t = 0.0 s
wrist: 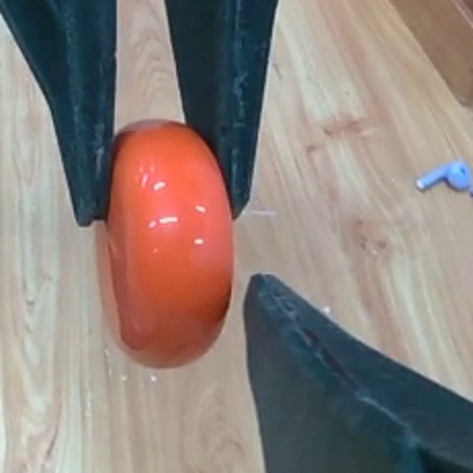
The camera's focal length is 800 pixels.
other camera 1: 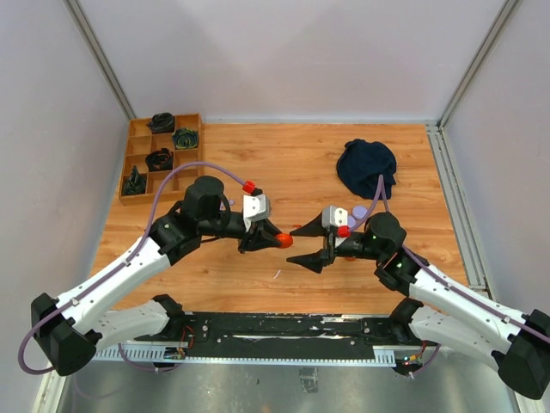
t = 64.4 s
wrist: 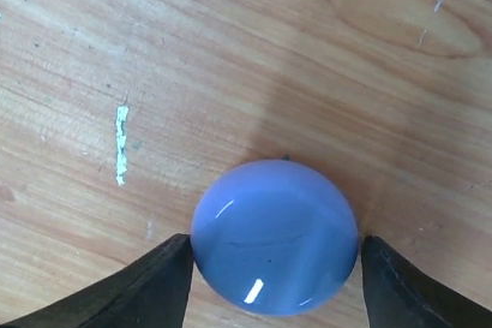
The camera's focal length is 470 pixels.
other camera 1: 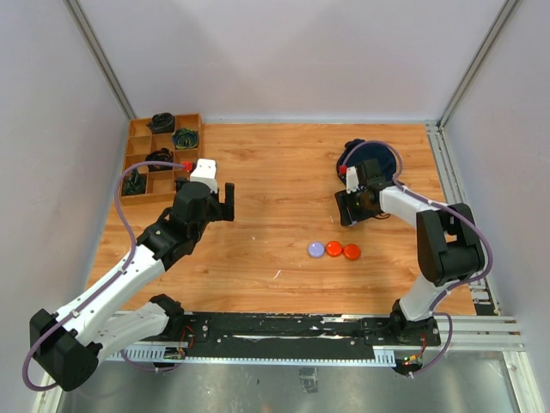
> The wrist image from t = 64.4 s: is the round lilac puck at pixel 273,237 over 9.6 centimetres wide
no
